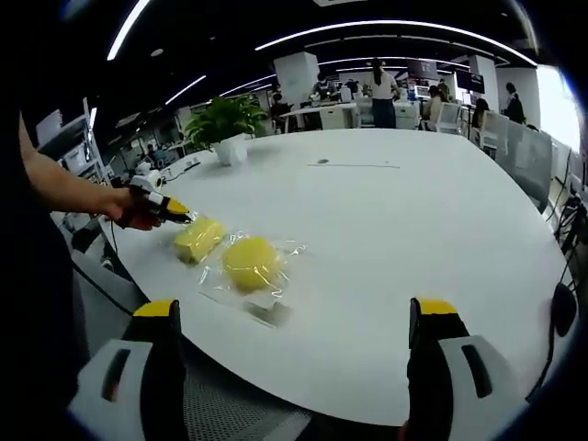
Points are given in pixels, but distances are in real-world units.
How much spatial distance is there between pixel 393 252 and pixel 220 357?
27.9 centimetres

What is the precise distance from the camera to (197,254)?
1.053 feet

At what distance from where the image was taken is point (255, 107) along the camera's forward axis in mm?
766

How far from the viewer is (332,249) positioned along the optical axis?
295 millimetres

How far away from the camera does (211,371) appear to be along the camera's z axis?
0.524 ft

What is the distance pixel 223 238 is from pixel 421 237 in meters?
0.368

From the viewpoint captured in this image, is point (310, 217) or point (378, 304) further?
point (310, 217)

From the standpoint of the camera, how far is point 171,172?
1179 millimetres

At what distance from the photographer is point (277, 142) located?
1.041m

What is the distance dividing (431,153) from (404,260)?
1.747 feet

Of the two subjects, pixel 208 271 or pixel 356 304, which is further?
pixel 208 271

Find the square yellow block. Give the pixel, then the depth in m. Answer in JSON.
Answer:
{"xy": [198, 238], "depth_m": 0.330}

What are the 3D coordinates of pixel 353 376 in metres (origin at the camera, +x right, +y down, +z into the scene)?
(0.058, 0.159, 0.138)

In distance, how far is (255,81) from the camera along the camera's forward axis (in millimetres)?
4877

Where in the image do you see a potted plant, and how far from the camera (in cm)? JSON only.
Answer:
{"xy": [226, 125], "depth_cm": 72.2}

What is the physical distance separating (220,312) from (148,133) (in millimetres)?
6631

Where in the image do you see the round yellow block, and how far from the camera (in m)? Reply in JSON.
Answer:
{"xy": [250, 264], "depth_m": 0.249}

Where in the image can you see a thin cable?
[354,165]

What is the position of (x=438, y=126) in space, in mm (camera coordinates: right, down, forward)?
(1859, -1177, 1792)

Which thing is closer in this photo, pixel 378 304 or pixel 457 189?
pixel 378 304

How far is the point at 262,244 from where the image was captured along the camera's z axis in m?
0.273
